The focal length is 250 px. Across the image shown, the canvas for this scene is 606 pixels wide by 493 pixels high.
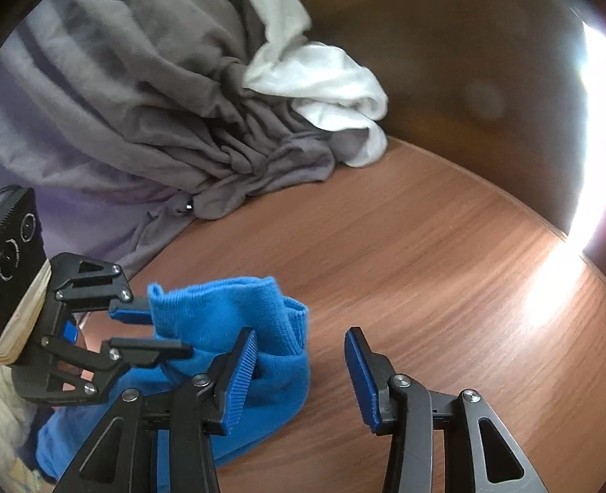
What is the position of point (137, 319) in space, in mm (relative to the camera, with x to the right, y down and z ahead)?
(-106, 45, 126)

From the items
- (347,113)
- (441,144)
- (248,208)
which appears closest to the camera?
(441,144)

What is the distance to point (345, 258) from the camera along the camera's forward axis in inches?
7.29

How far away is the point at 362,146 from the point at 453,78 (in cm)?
12.5

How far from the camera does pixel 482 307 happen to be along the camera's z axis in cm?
11.2

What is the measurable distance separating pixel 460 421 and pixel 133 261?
462 mm

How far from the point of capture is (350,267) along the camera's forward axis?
6.99 inches

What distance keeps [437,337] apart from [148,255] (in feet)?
1.379

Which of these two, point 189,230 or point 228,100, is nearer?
point 228,100

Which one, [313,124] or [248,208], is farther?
[248,208]

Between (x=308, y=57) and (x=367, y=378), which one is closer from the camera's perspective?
(x=367, y=378)

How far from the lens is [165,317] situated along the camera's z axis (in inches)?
4.37

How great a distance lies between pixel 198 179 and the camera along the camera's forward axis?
30.8 cm

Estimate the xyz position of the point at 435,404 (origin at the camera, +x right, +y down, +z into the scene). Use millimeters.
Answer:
(45, 52, 62)

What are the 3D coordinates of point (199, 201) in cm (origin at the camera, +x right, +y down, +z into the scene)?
(-14.8, -6.6, 32.8)

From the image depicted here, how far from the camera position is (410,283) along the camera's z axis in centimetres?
14.7

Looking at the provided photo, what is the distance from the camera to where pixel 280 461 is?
10.0 centimetres

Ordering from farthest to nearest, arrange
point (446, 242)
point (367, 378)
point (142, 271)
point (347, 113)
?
point (142, 271)
point (347, 113)
point (446, 242)
point (367, 378)

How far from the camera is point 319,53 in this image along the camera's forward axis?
0.209m

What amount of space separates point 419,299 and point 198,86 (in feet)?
0.885

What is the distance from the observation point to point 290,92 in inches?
8.82

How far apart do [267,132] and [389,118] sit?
14.7cm

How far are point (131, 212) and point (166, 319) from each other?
0.368 meters
